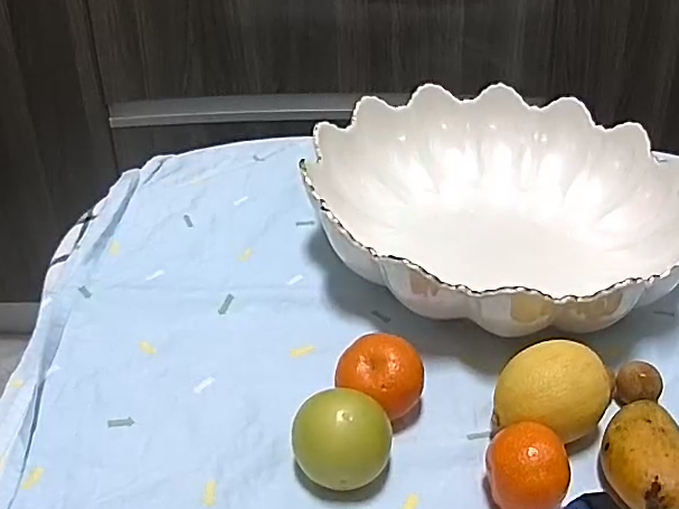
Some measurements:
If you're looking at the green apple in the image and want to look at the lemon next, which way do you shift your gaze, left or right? Right
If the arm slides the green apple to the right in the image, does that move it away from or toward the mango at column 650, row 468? Toward
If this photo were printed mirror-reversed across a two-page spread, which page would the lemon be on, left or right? Left
